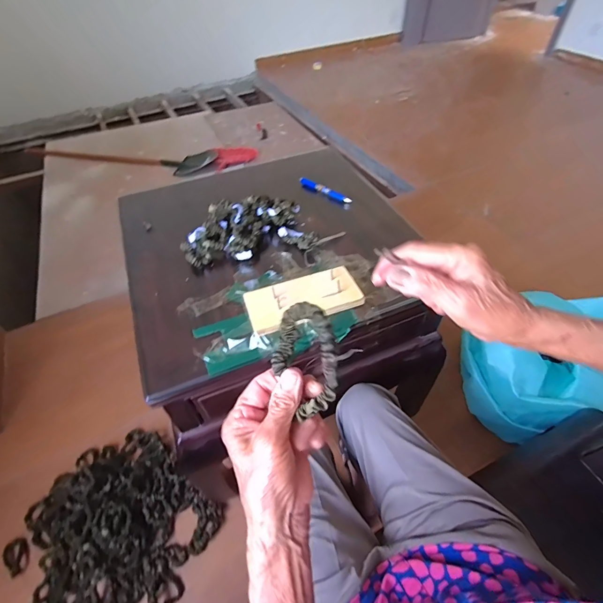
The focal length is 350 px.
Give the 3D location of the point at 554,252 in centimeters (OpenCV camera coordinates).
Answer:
(126.6, -24.7, 173.3)

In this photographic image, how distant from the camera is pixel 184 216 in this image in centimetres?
76.6

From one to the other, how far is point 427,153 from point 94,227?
2124 millimetres

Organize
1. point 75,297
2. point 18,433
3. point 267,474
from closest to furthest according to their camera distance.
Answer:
point 267,474 → point 18,433 → point 75,297

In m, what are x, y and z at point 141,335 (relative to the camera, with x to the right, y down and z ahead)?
(-0.258, 0.055, 0.558)

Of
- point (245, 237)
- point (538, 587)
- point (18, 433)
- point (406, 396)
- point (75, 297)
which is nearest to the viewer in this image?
point (538, 587)

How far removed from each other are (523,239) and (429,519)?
169.3cm

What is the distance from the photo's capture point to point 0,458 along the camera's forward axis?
42.01 inches

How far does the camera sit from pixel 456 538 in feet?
1.445

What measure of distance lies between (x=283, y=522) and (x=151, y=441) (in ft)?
3.234

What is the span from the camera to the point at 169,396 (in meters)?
0.511

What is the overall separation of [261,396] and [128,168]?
2.475 m

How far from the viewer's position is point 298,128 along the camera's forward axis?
2495 mm

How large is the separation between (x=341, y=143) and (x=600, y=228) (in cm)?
161.0

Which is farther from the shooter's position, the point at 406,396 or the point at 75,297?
the point at 75,297

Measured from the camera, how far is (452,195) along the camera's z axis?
6.442ft

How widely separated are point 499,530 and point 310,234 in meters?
0.535

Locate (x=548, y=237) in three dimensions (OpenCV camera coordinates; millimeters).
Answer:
(1224, -315, 1720)

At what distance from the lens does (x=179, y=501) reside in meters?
0.941

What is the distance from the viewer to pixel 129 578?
0.831 m

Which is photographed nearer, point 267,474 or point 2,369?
point 267,474

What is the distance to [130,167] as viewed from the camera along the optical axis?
2.286 meters

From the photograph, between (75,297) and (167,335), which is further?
(75,297)
